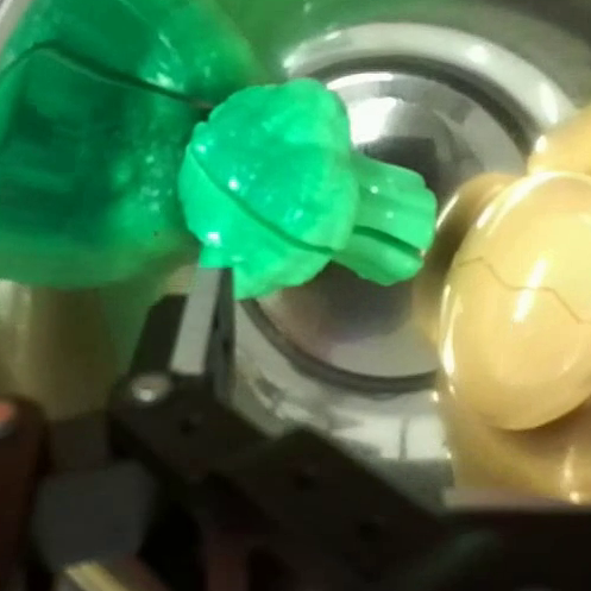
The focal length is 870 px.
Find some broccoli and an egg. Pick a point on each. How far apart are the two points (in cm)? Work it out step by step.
Broccoli: at (270, 178), depth ≈ 18.6 cm
Egg: at (547, 302), depth ≈ 19.3 cm
Difference across the image ≈ 6.7 cm
Depth difference = 19.3 - 18.6 = 0.7 cm
Straight-line distance = √(difference across the image² + depth difference²) = √(6.7² + 0.7²) = 6.7 cm
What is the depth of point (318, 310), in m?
0.234
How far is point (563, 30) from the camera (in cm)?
20.8
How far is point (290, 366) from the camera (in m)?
0.234
